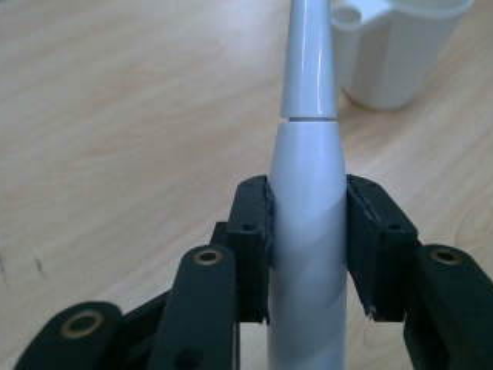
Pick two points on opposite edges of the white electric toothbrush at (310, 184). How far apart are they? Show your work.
Physical span: about 2.0 cm
Opposite edges: (271, 184), (345, 185)
Apparent span = sqrt((345 - 271)^2 + (185 - 184)^2) = 74 px
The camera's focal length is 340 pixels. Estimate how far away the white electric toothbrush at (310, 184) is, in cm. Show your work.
Depth = focal length * physical span / apparent span = 340 * 2.0 / 74 = 9.2 cm
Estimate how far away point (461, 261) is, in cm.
6.7
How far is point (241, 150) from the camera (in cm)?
27.0
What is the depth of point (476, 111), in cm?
29.6
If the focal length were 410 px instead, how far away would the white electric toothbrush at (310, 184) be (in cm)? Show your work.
Depth = focal length * physical span / apparent span = 410 * 2.0 / 74 = 11.1 cm
